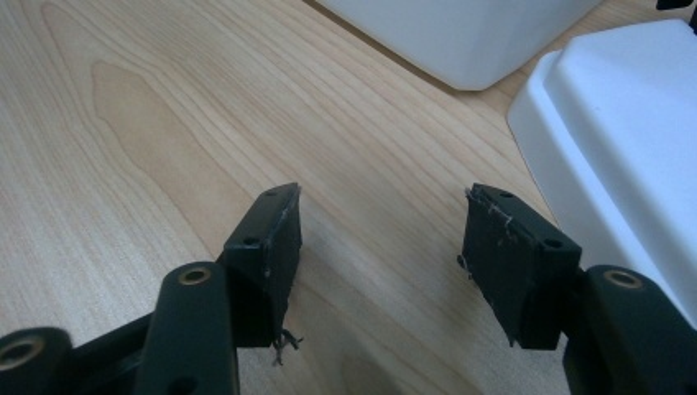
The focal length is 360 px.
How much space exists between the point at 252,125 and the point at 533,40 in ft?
0.36

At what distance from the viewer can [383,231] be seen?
0.11 m

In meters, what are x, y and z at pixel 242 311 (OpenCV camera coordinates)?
(-0.021, 0.023, 0.071)

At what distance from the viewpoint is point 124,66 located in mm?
150

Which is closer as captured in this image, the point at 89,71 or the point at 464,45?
the point at 464,45

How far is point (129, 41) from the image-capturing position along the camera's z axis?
15.8cm

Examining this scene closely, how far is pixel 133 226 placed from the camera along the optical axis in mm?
112

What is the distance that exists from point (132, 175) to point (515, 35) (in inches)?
5.40

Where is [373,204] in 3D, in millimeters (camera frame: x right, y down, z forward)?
(9, 2, 116)

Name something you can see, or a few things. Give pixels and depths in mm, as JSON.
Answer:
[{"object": "table", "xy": [163, 124], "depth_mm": 133}]

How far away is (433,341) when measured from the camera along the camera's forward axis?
95 mm

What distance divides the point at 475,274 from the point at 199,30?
15.6cm

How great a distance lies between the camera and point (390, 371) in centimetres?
9.1

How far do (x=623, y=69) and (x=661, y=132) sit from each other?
2.4 cm

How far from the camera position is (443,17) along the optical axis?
0.387 feet

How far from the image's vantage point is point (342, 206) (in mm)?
116

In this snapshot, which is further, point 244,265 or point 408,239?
point 408,239

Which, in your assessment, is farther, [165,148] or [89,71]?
[89,71]
